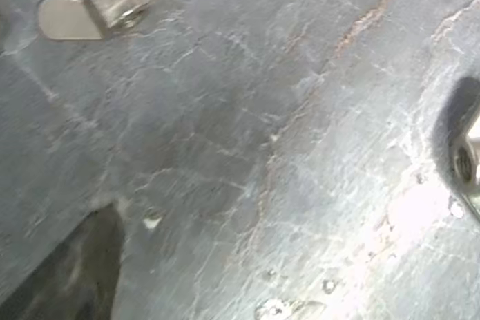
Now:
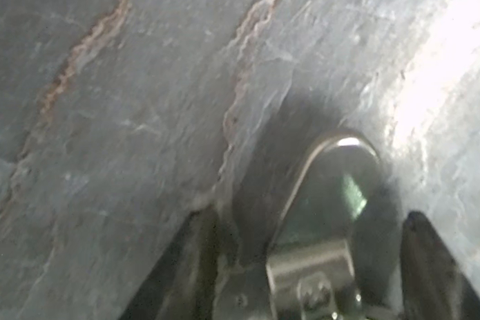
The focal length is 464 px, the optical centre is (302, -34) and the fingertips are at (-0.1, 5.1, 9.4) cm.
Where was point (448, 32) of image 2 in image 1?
out of view
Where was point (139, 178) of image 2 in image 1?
[378, 96]
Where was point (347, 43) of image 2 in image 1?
out of view
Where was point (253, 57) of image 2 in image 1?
[441, 45]
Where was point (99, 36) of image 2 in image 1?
[369, 18]
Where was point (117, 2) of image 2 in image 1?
[379, 3]
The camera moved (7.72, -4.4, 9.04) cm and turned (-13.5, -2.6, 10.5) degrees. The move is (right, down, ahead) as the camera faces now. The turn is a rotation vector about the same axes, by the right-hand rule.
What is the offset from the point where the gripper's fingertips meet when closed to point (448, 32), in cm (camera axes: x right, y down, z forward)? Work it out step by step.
Same point in image 1: out of view, so can't triangulate
Estimated depth ≈ 10.2 cm
Right of the camera = (x − centre x) × depth ÷ focal length = (448 − 302) × 10.2 ÷ 464 = 3.2 cm
Down from the camera = (y − centre y) × depth ÷ focal length = (32 − (-34)) × 10.2 ÷ 464 = 1.5 cm
Offset = (right, down, depth) − fingertips = (3.2, 1.5, 10.2) − (-0.1, 5.1, 9.4) = (3.3, -3.6, 0.8) cm
Is that point where the fingertips would close? no
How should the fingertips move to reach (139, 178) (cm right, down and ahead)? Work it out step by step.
Same point in image 1: (378, 96)
Lens distortion: small
With the camera's turn undone = (378, 96) rotated by (13.5, 2.6, -10.5) degrees = (409, -33)
Disparity in x = 409 − 139 = 270 px
Pixels from centre = 409 − 302 = 107 px
Depth = (focal length × move right − pixels from centre × move ahead) ÷ disparity = (464 × 7.72 − 107 × 9.04) ÷ 270 = (3582.08 − 967.28) ÷ 270 = 2614.8 ÷ 270 = 9.7 cm
Right of the camera ≈ -3.4 cm
Down from the camera ≈ 4.2 cm
Offset = (right, down, depth) − fingertips = (-3.4, 4.2, 9.7) − (-0.1, 5.1, 9.4) = (-3.3, -0.9, 0.3) cm
Is that point where the fingertips would close? maybe
